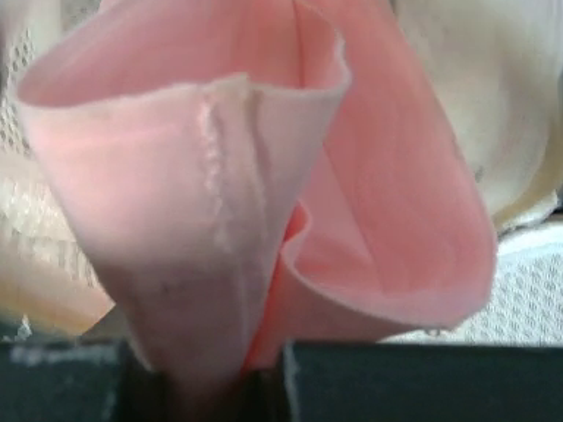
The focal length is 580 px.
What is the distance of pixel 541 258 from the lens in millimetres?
194

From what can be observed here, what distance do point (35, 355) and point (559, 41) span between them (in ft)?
0.60

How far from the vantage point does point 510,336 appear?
0.20 m

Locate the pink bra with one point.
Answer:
(247, 161)

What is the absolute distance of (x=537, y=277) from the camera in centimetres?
19.5

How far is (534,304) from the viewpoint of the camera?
7.78 inches

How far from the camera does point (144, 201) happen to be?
0.06 meters

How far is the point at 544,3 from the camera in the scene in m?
0.17

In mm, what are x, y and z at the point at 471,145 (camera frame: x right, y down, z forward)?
(58, -20, 181)

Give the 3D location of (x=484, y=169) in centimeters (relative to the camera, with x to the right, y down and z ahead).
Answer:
(6.2, -1.3, 18.4)

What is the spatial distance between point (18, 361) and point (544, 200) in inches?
7.26

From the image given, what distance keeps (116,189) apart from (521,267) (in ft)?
0.54

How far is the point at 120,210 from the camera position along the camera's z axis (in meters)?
0.06

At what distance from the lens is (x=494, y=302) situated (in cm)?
20.0
